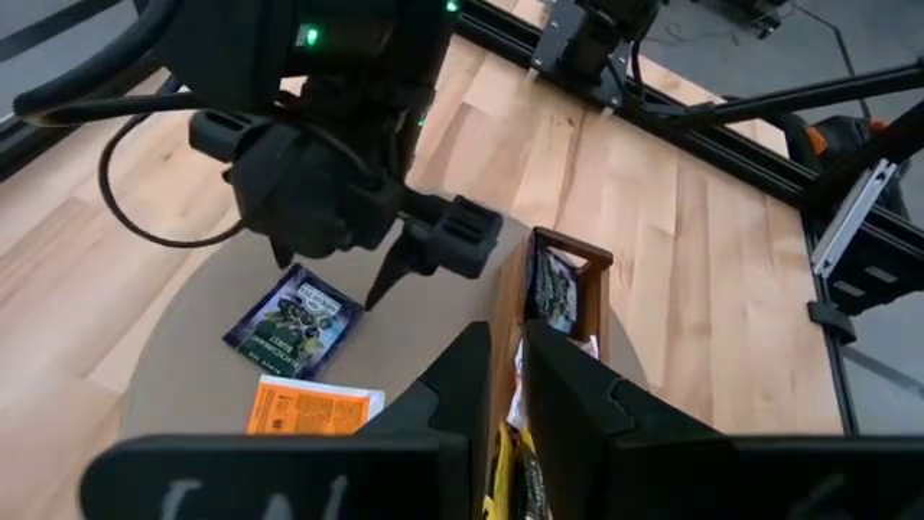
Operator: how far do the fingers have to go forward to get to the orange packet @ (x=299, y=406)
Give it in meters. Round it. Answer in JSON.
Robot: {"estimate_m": 0.15}
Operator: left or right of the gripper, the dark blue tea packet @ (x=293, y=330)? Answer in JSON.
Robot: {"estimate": "left"}
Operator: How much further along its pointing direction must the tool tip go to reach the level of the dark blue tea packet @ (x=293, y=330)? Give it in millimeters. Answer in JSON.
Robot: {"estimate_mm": 191}
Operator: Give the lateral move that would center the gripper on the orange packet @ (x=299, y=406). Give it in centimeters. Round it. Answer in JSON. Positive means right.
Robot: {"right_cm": -12}
